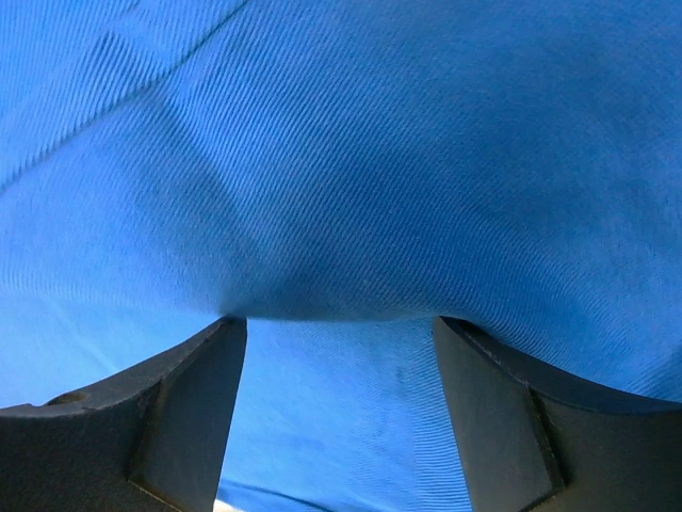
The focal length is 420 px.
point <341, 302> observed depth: 0.136 m
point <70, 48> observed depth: 0.115 m
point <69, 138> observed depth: 0.128 m
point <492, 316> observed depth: 0.129 m
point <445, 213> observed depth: 0.118 m
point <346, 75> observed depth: 0.102 m
